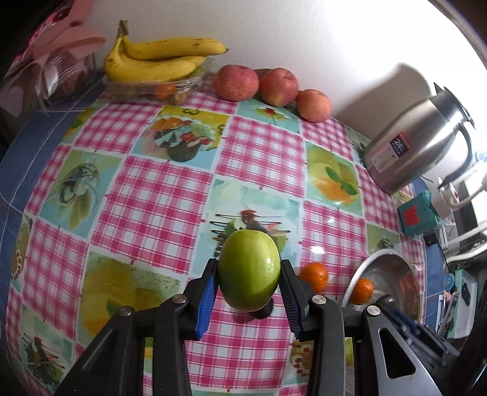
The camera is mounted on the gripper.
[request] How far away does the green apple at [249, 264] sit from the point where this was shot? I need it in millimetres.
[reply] Depth: 99 millimetres.
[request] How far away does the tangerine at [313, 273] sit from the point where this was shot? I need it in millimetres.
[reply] Depth: 179 millimetres.
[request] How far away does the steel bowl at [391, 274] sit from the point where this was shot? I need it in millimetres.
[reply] Depth: 234 millimetres.
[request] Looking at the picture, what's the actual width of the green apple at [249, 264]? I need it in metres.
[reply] I'd put it at 0.036 metres.
